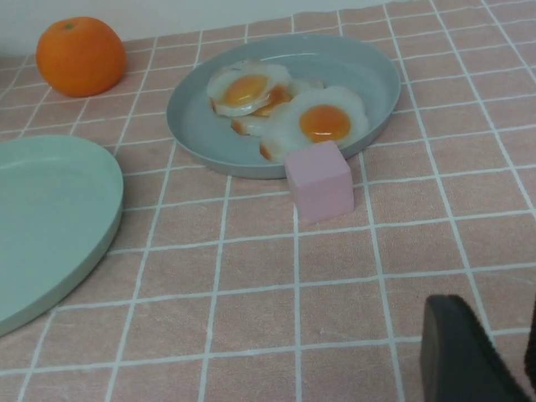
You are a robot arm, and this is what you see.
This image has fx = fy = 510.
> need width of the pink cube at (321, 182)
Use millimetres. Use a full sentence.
From the image, the width of the pink cube at (321, 182) is estimated at 38 mm.
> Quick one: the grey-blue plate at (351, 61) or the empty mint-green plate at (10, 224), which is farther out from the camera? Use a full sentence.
From the camera's viewpoint, the farther of the empty mint-green plate at (10, 224) and the grey-blue plate at (351, 61) is the grey-blue plate.
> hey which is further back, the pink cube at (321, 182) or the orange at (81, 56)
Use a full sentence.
Comparing how far the pink cube at (321, 182) and the orange at (81, 56) are from the camera, the farther is the orange.
